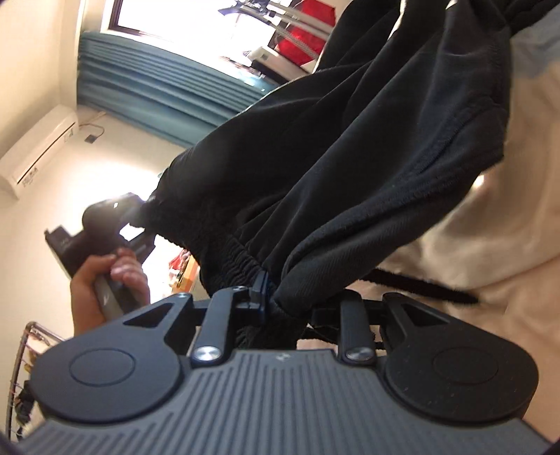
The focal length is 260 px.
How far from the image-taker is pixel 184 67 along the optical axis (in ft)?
4.97

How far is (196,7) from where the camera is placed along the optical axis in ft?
4.37

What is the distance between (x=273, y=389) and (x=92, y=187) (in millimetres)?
1976

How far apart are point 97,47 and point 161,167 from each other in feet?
4.11

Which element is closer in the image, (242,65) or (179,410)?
(179,410)

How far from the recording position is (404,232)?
2.99 inches

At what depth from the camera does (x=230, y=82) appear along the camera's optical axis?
60.47 inches

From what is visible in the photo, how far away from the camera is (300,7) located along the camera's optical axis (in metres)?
0.93

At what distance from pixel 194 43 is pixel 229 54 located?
0.30 metres

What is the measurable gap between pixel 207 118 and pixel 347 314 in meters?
1.82

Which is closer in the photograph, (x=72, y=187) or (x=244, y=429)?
(x=244, y=429)

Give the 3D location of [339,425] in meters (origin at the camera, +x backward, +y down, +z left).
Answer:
(-0.037, 0.038, -0.010)

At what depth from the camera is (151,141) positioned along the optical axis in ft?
6.21

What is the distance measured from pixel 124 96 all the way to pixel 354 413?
2.40 metres

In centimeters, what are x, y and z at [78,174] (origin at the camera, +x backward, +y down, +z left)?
(-144.2, -33.8, 152.4)

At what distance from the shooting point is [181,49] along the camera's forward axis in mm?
1535

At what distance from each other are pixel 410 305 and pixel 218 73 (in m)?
1.82

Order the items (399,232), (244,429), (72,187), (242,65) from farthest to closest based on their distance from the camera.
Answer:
(242,65), (72,187), (399,232), (244,429)

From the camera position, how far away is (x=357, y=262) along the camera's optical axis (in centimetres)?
8.3

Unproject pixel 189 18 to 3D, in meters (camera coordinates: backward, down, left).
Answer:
(-1.395, -1.488, 0.714)

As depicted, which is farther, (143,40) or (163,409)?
(143,40)

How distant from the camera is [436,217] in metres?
0.07

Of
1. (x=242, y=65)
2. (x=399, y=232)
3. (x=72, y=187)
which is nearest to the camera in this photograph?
(x=399, y=232)
